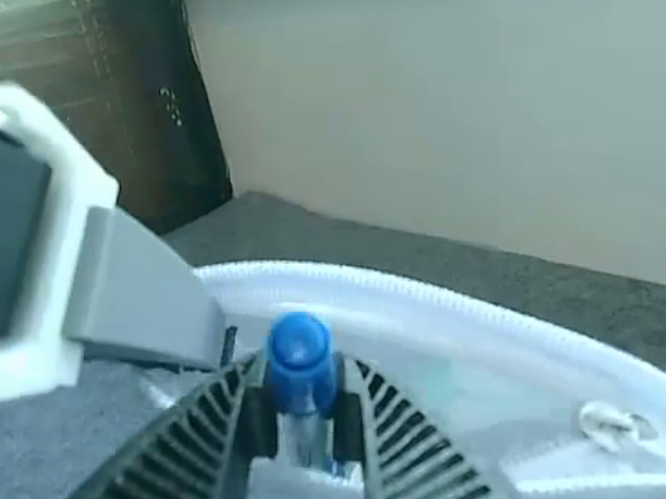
Prompt: Please compute the straight-line distance between the pale wall at (569, 90) and the surface at (169, 203).
Response: 0.408 m.

Prompt: Is the pale wall at (569, 90) or the blue pen at (300, 366) the nearer one?
Response: The blue pen.

Prompt: Is it the surface at (250, 119) or the surface at (413, 474) that's farther from the camera?
Response: The surface at (250, 119).

